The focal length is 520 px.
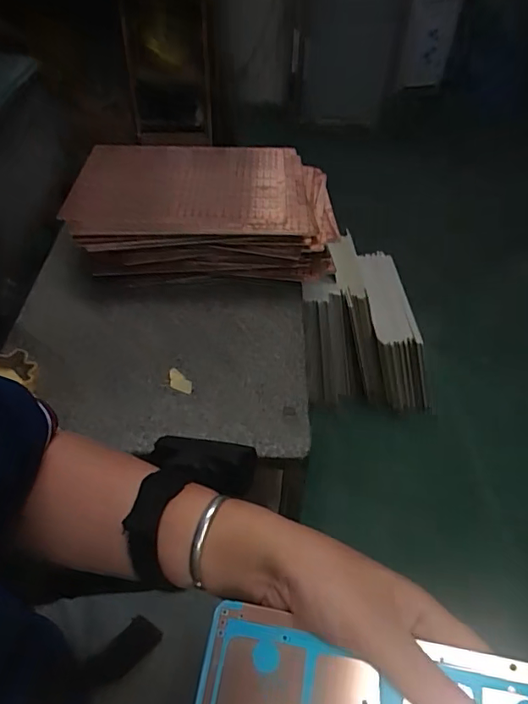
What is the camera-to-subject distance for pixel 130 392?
2.161 ft

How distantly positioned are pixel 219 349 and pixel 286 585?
0.461 meters

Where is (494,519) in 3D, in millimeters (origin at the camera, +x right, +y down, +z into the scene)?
(530, 387, 1215)

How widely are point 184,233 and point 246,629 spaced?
21.81 inches

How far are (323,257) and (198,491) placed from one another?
0.552 m

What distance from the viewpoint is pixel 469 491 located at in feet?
4.071

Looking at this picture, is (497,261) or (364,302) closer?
(364,302)

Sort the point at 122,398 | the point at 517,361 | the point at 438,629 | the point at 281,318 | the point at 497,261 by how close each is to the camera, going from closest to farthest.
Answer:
the point at 438,629
the point at 122,398
the point at 281,318
the point at 517,361
the point at 497,261

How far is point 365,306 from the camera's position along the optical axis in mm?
1101

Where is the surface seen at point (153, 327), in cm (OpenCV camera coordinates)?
(-15.7, -3.5, 73.1)

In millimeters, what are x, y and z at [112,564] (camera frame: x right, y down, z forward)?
(-96, 135, 325)

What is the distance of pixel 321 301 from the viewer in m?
1.076

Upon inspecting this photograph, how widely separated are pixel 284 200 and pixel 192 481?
555mm

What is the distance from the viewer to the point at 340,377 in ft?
4.125

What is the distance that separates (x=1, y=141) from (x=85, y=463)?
2.011 feet

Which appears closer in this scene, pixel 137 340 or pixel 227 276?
pixel 137 340

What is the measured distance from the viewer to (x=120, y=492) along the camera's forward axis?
32.7cm

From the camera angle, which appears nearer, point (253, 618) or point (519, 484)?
point (253, 618)

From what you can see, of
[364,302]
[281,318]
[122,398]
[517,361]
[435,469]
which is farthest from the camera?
[517,361]

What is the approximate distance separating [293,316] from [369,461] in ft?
2.138

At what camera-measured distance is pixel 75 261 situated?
0.736 meters

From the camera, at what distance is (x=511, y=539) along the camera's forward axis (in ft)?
4.079

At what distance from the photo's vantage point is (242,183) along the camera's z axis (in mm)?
825
